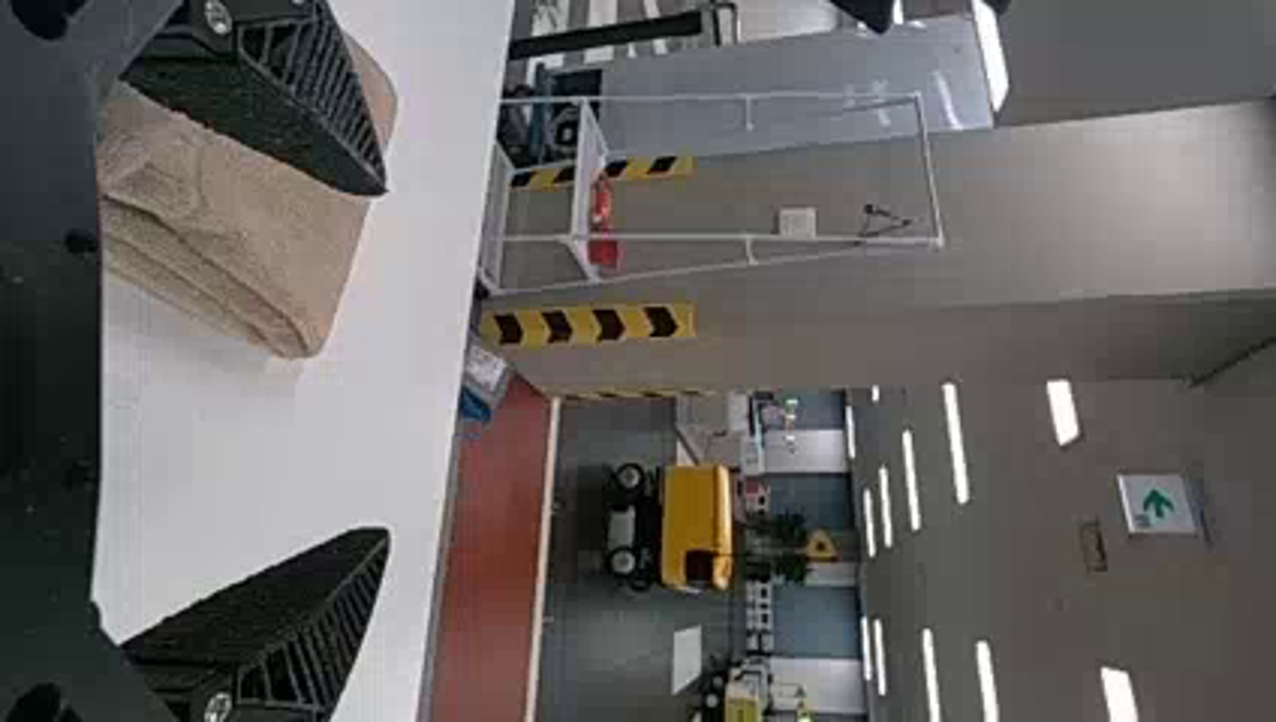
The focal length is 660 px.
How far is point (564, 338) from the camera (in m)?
2.391
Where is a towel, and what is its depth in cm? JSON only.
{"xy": [233, 233], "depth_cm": 29.0}
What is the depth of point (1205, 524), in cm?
254.3
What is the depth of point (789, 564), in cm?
1293.5
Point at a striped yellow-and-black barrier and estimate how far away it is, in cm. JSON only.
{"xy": [582, 323], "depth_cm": 236.4}
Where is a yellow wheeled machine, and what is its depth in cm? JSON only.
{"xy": [672, 543], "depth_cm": 399.7}
